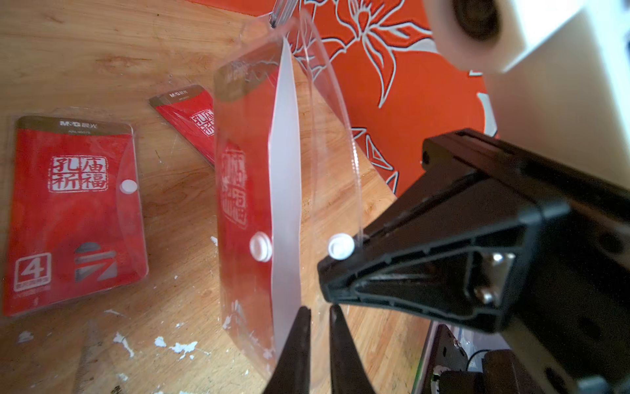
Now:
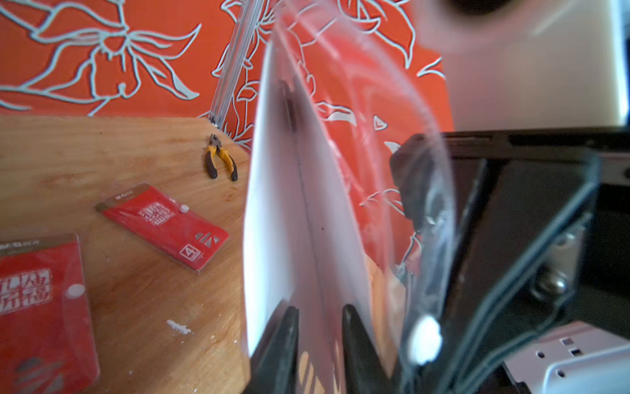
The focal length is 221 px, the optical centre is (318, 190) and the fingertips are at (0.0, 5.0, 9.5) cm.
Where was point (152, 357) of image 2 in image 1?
[195, 268]
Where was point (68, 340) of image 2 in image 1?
[121, 233]
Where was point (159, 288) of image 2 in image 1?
[206, 202]
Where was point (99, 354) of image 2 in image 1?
[149, 253]
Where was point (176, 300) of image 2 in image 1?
[220, 218]
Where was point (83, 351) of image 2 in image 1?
[134, 247]
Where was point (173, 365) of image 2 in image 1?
[213, 281]
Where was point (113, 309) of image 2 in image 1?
[163, 212]
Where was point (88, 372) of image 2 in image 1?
[138, 268]
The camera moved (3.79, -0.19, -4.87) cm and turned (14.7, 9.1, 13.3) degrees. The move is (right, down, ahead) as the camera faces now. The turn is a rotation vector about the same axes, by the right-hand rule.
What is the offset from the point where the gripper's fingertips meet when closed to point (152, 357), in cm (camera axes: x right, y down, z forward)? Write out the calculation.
In image 1: (195, 268)
Lens distortion: small, but non-square pixels can throw off triangulation
Estimated depth ≈ 22.2 cm
Right of the camera ≈ -16.7 cm
Down from the camera ≈ 15.7 cm
From the fingertips = (right, down, depth) − fingertips = (-16.7, 15.7, 22.2) − (0.0, 5.0, 9.5) = (-16.7, 10.7, 12.7) cm
If I closed now, would that point be between the fingertips? no
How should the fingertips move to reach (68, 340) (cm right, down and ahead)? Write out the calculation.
In image 1: (121, 233)
Lens distortion: small, but non-square pixels can throw off triangulation
Estimated depth ≈ 19.5 cm
Right of the camera ≈ -22.2 cm
Down from the camera ≈ 12.4 cm
From the fingertips = (right, down, depth) − fingertips = (-22.2, 12.4, 19.5) − (0.0, 5.0, 9.5) = (-22.2, 7.4, 10.0) cm
If I closed now, would that point be between the fingertips? no
